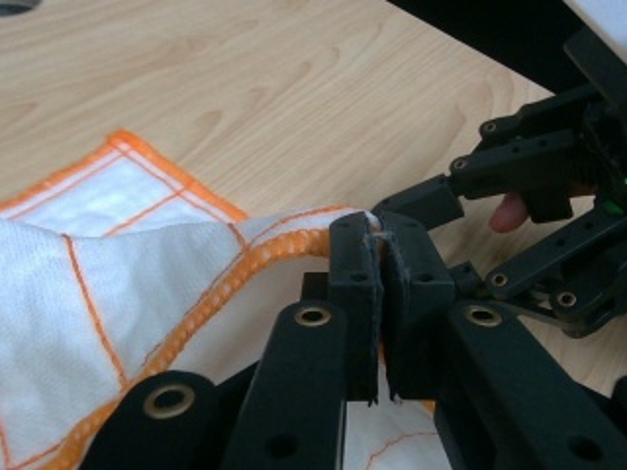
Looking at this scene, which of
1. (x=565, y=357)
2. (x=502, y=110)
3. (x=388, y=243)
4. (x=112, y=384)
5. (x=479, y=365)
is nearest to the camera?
(x=479, y=365)

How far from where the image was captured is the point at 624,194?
0.438 ft

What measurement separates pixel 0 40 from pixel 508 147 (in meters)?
0.282

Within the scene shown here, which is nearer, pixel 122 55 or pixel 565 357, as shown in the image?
pixel 565 357

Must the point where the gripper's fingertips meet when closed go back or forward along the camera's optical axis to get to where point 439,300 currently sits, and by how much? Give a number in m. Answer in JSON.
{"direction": "back", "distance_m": 0.036}

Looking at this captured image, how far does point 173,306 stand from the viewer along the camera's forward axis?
0.173m

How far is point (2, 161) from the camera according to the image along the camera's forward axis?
201 millimetres

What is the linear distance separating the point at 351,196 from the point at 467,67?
7.39 inches

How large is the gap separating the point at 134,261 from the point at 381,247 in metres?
0.120

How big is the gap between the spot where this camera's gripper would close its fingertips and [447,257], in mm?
113

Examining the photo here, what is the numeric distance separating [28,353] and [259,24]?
26.0 cm

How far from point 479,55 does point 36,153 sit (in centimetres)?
32.5

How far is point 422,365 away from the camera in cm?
8.0

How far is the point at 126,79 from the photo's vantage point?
0.250 m

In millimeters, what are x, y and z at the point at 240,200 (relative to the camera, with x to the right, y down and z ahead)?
(-36, -17, 210)

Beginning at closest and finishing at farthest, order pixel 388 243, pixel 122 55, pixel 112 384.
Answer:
pixel 388 243
pixel 112 384
pixel 122 55

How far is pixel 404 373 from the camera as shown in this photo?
0.080m

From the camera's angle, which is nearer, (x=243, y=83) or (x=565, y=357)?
(x=565, y=357)

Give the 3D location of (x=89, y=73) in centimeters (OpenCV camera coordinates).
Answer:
(-12.7, -9.2, 24.7)

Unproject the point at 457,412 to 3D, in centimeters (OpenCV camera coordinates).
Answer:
(2.4, 3.0, 7.1)

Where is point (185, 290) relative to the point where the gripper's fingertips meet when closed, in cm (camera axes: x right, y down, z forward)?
(-6.7, 1.5, 6.2)

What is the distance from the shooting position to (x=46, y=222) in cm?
18.4

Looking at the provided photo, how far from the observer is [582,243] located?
134 mm

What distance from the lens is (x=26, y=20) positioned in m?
0.266

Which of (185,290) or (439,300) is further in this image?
(185,290)

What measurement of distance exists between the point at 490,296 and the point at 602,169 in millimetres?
66

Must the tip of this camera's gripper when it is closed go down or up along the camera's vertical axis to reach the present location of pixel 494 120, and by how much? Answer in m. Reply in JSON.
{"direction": "up", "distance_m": 0.060}
